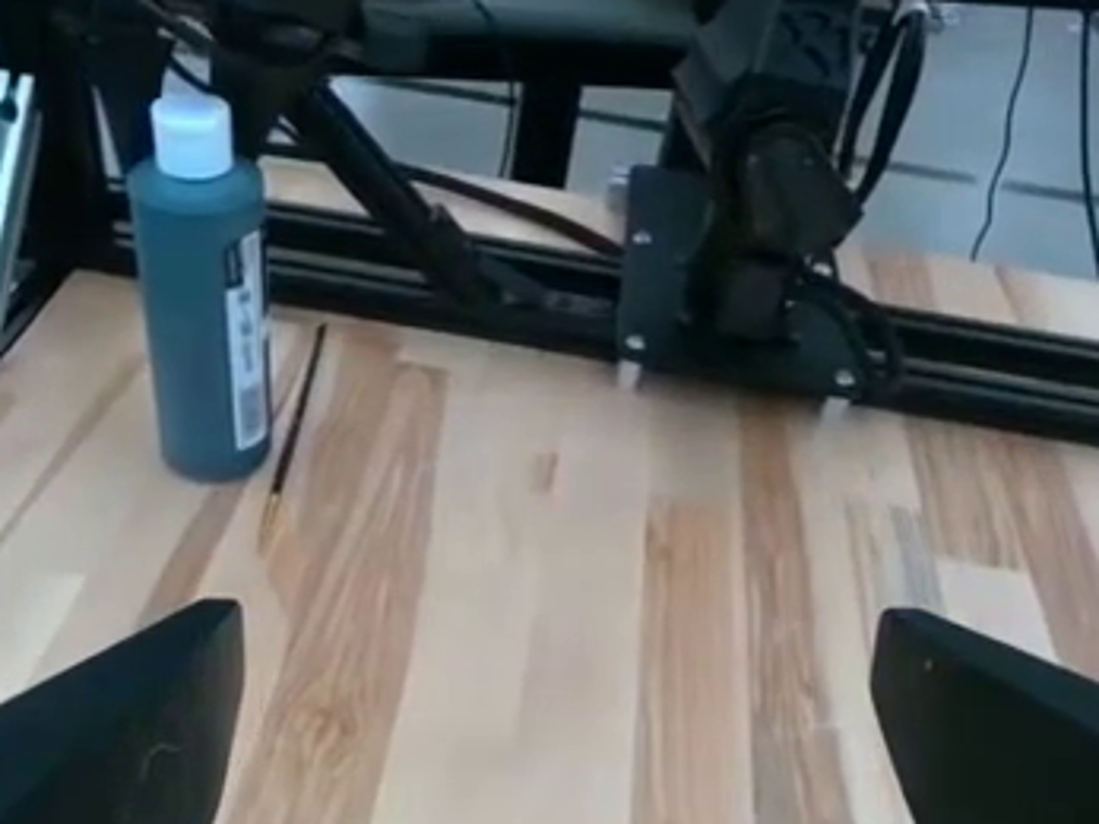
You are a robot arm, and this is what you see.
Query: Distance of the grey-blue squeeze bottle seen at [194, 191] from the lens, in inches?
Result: 14.6
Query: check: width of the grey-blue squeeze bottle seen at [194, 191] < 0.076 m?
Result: Yes.
